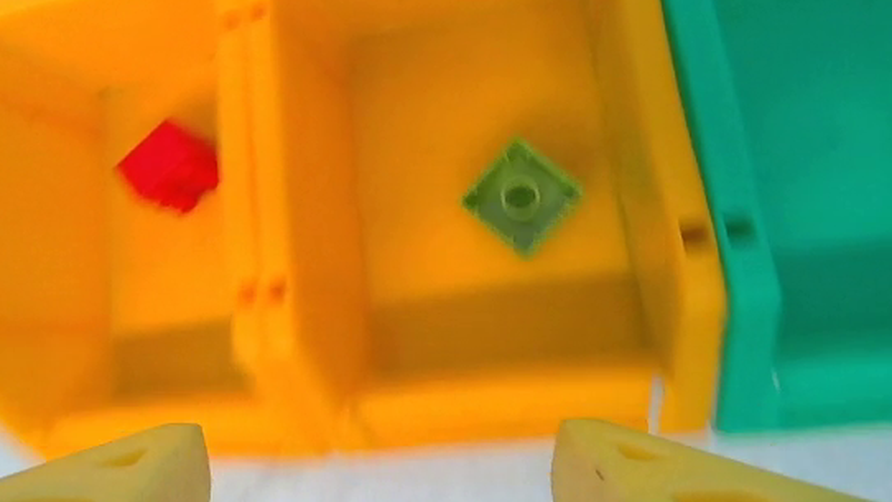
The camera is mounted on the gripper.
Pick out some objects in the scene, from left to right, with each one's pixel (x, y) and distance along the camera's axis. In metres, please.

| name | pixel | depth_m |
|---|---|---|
| red toy brick | [173, 167] | 0.256 |
| green toy brick | [522, 196] | 0.232 |

